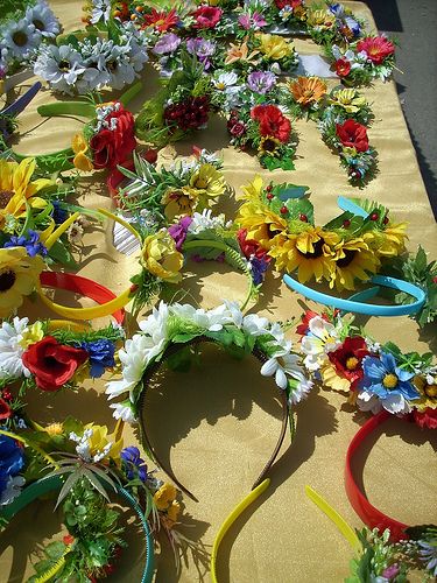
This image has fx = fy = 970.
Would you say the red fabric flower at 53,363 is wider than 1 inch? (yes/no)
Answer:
yes
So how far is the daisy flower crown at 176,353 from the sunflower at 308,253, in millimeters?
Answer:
~187 millimeters
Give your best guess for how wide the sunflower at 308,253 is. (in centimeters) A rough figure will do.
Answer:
~7 centimeters
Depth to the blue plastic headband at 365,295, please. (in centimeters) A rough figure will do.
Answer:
~105 centimeters
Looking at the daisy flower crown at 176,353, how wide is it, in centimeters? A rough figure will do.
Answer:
~18 centimeters
